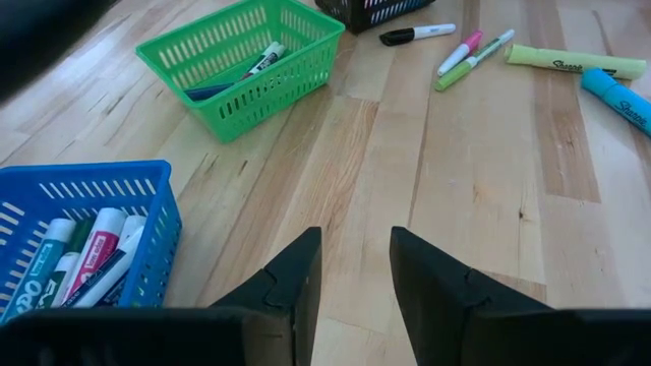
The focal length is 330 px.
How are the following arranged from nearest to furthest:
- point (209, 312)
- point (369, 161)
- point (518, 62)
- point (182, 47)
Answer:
point (209, 312) < point (369, 161) < point (182, 47) < point (518, 62)

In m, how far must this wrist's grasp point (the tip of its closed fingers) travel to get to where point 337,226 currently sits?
0.127

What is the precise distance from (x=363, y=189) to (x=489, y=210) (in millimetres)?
93

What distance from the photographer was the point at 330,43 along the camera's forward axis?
28.9 centimetres

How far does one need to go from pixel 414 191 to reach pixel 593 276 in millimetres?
124

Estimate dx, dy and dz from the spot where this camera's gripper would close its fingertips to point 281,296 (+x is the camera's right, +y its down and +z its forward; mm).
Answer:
(-19, 2, -48)

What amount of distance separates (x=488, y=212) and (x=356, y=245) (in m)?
0.099

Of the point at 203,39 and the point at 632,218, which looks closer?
the point at 632,218

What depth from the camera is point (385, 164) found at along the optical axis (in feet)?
0.876

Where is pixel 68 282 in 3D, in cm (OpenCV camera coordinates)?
(-15.7, 5.8, 19.8)

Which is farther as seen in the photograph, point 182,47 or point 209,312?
point 182,47

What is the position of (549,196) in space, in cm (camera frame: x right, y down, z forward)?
(16.5, 0.8, 24.3)

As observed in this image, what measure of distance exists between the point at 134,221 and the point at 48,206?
2.37 inches

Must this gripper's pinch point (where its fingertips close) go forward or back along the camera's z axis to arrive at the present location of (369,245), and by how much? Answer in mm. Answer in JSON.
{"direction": "forward", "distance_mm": 116}

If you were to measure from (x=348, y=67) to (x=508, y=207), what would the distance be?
0.207m

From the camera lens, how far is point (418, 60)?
34.7 cm

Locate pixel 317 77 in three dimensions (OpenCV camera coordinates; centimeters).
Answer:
(-0.9, -10.3, 31.3)

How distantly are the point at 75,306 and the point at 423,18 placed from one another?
16.84 inches

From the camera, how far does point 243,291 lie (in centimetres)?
6.4

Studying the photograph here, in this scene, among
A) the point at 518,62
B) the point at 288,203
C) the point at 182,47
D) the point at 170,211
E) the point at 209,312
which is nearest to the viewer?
the point at 209,312

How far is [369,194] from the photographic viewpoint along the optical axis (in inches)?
9.86

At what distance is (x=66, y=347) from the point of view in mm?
36

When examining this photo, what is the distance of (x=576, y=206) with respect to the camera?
0.237m

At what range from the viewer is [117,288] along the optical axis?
182 mm

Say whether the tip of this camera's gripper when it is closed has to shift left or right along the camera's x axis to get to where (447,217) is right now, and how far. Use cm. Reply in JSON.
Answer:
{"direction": "right", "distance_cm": 7.5}

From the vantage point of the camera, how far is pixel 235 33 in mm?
334
